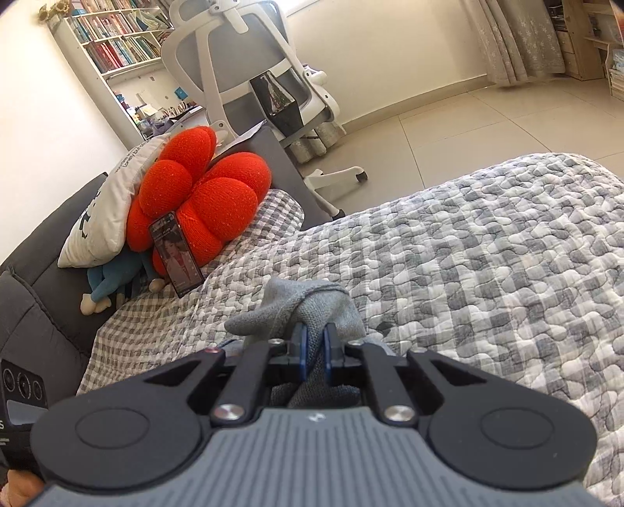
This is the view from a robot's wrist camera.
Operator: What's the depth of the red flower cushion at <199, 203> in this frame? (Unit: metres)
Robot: It's roughly 0.540 metres from the lens.
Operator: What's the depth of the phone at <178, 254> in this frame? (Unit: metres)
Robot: It's roughly 0.513 metres from the lens.
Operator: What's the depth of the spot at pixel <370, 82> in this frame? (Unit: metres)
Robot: It's roughly 1.801 metres from the lens.
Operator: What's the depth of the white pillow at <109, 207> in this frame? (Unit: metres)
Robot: It's roughly 0.536 metres from the lens.
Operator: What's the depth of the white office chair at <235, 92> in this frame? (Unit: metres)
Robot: It's roughly 0.866 metres from the lens.
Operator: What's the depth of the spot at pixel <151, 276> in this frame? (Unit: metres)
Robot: It's roughly 0.673 metres from the lens.
